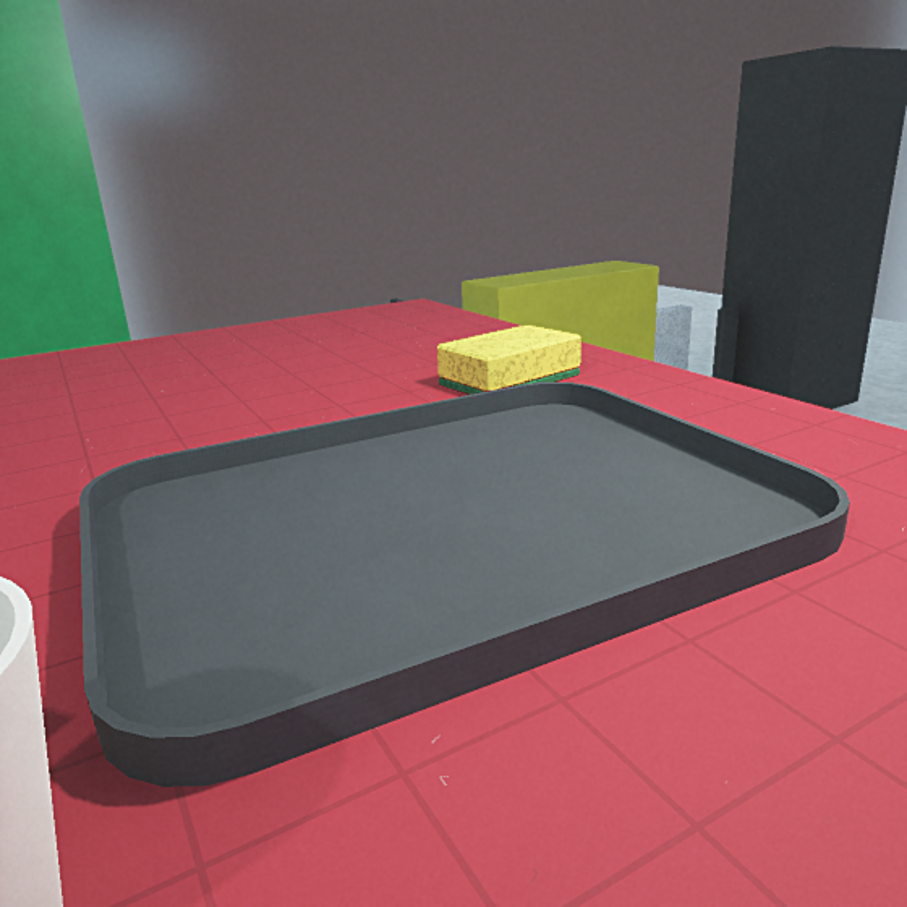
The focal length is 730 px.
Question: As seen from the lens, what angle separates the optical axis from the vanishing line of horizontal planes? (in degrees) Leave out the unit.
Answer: 22

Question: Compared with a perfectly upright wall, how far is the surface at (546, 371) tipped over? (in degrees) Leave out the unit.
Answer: 2

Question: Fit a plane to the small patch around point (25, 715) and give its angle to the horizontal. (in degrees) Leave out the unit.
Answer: 81

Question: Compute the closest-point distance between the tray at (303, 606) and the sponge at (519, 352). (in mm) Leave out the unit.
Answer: 29

